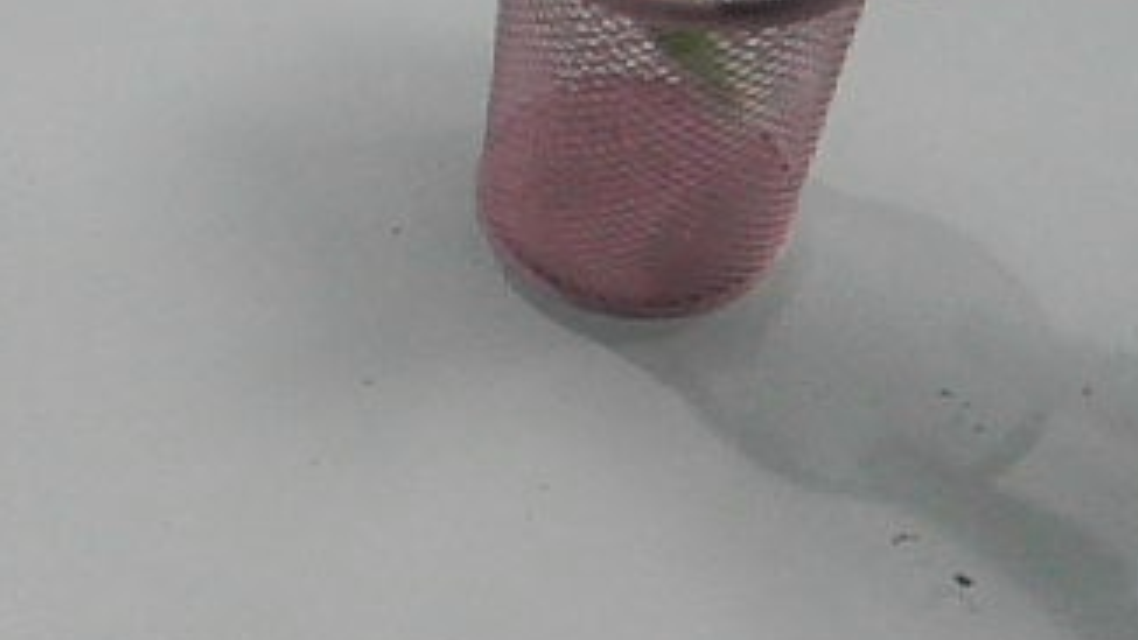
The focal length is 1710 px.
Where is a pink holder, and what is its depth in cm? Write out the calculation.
Position in the image: (653, 117)
Opposite edges: (495, 48), (842, 60)
Size in the image = sqrt((842 - 495)^2 + (60 - 48)^2) = 347 px
Actual size: about 7.5 cm
Depth = focal length * actual size / size in the image = 1710 * 7.5 / 347 = 37.0 cm
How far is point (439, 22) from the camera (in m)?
0.476
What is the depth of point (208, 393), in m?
0.410
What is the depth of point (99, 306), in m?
0.424
